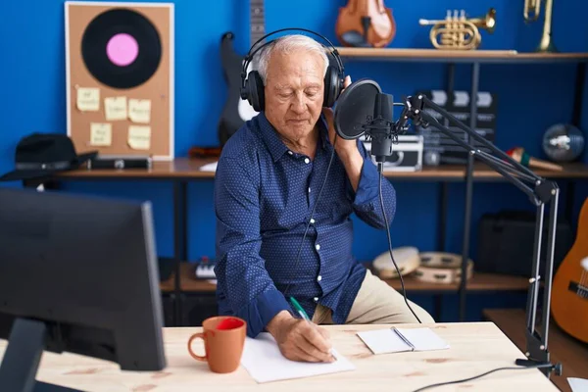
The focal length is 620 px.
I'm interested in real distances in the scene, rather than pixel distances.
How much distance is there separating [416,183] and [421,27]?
2.39ft

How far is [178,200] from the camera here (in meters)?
2.81

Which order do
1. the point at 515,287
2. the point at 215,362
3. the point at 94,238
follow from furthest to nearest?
the point at 515,287, the point at 215,362, the point at 94,238

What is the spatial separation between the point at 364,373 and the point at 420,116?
49 cm

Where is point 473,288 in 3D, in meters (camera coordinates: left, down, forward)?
(-0.78, 0.40, 2.68)

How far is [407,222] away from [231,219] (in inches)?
62.1

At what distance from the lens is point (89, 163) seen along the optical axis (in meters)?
2.56

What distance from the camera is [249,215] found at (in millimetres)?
1611

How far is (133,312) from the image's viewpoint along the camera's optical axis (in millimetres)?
866

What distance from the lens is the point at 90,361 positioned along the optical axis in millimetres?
1129

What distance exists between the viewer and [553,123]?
296 cm

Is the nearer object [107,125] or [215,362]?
[215,362]

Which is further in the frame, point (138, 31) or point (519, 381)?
point (138, 31)

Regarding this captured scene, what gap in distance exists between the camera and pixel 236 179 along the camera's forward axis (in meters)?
1.66

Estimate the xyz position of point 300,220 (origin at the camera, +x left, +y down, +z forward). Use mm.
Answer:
(-18, 71, 1764)

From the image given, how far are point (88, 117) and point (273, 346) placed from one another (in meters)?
1.92

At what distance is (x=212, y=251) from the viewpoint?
117 inches

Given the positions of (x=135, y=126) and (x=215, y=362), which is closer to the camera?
(x=215, y=362)

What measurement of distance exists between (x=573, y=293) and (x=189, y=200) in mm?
1709

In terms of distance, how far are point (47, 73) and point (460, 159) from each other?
1.89 meters

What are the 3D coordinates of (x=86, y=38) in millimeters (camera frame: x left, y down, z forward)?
(927, -704, 2766)

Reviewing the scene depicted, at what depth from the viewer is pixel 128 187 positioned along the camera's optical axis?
9.66ft

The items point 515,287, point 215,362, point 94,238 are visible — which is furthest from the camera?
point 515,287
